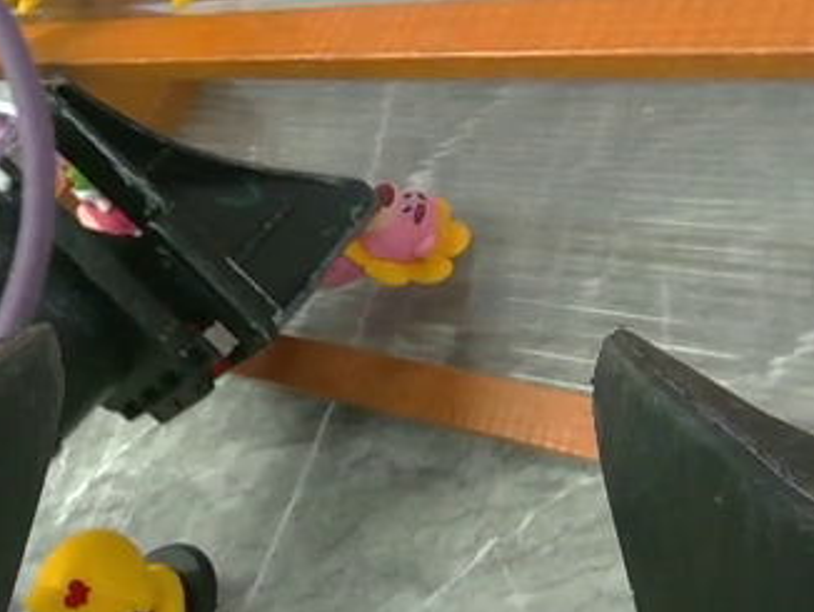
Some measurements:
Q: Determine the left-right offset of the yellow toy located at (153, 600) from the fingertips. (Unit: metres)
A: 0.066 metres to the left
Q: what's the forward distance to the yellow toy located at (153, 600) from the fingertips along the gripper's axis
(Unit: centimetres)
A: 4.1 centimetres
